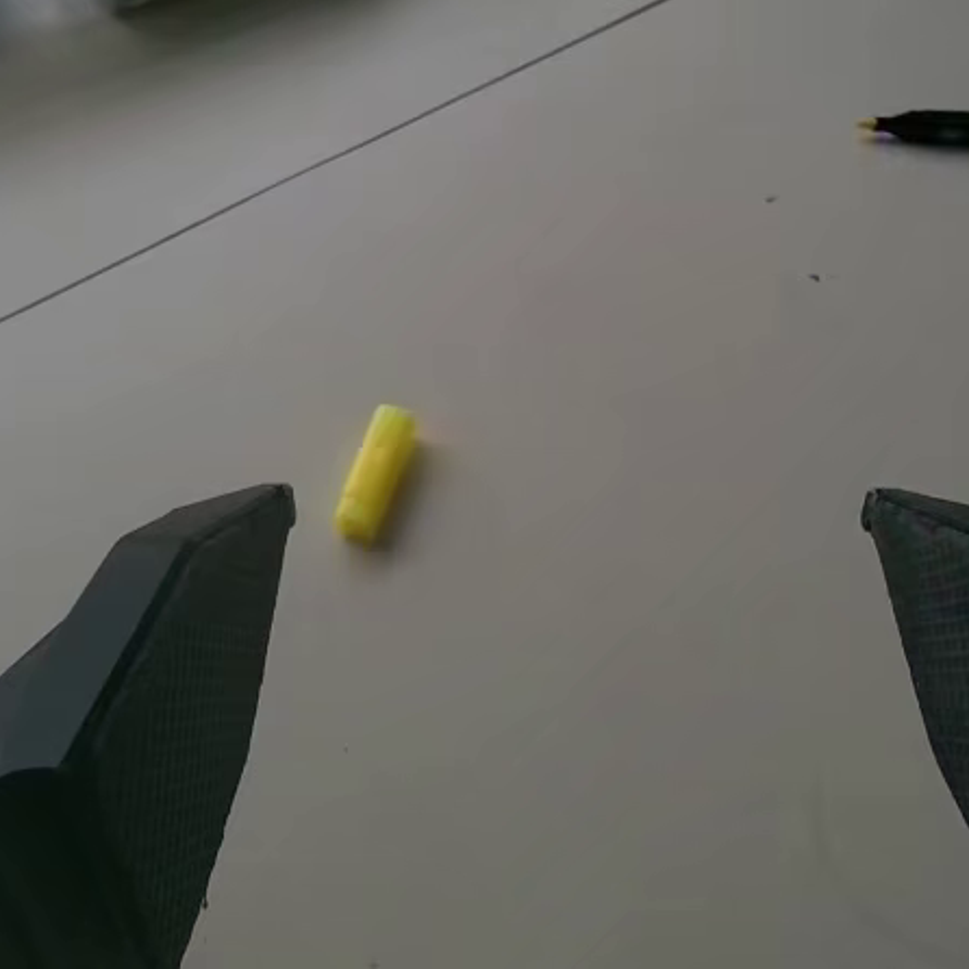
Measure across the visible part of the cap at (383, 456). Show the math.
Physical span ≈ 3.4 cm
Edges: (350, 538), (403, 409)
Span in the image = √((403 - 350)² + (538 - 409)²) = 139 px
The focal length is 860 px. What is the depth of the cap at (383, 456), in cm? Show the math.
Depth = focal length × physical span / span in the image = 860 × 3.4 / 139 = 21.0 cm
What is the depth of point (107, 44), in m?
0.312
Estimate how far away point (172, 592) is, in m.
0.069
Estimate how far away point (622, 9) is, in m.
0.337
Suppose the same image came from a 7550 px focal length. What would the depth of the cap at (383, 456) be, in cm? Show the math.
Depth = focal length × physical span / span in the image = 7550 × 3.4 / 139 = 184.7 cm
